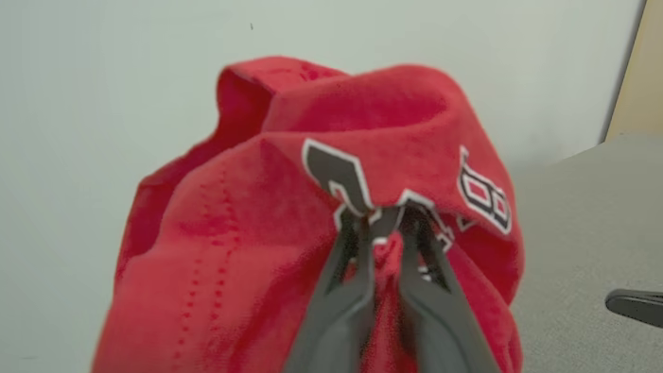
Between the spot at (622, 351) and the spot at (65, 173), the one that lies farther from the camera is the spot at (65, 173).
The distance from the camera to the spot at (86, 119) comes out to 0.569 metres.
The direct distance between the spot at (622, 351) and the spot at (65, 173) works out to 0.663 metres.
The spot at (86, 119) and the spot at (603, 10) sit about 1.374 metres from each other.
